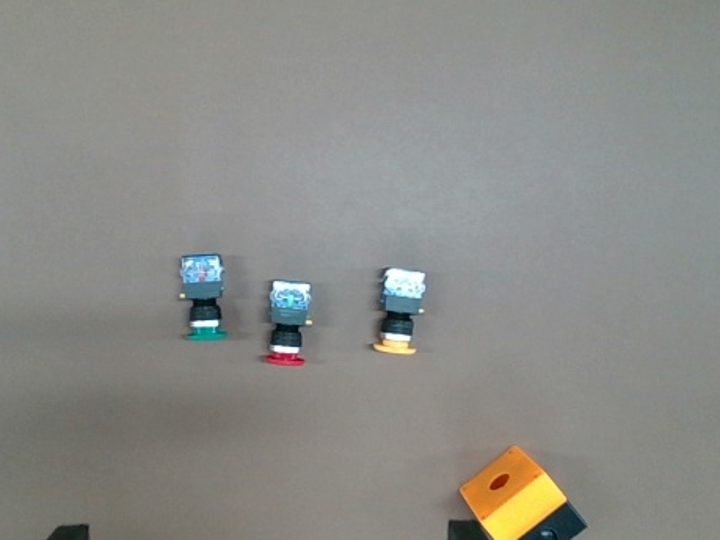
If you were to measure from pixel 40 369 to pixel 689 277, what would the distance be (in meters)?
0.62

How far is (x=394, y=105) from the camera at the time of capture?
0.57 metres

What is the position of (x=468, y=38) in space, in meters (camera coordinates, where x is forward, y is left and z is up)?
(0.571, -0.096, 0.208)

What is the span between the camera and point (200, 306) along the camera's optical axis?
534 millimetres

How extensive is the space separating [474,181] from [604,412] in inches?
10.17

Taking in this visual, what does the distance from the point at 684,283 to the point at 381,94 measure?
0.34 meters

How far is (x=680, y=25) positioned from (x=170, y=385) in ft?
1.89

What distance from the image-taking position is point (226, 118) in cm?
55.3

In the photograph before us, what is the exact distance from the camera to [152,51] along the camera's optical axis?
21.41 inches

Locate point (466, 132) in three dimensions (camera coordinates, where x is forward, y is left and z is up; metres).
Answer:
(0.576, -0.096, 0.125)

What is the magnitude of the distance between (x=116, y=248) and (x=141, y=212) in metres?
0.04

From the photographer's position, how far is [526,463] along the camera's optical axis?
0.55 meters

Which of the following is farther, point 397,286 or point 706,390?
point 706,390

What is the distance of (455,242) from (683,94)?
0.25 m

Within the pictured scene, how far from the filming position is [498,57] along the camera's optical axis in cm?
57.5

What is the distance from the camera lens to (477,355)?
1.928ft

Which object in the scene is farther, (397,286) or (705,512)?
(705,512)

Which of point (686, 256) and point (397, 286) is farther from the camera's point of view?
point (686, 256)

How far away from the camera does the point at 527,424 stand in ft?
1.96

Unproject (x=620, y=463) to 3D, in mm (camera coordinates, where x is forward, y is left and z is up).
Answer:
(607, -256, -192)

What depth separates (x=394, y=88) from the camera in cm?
56.7
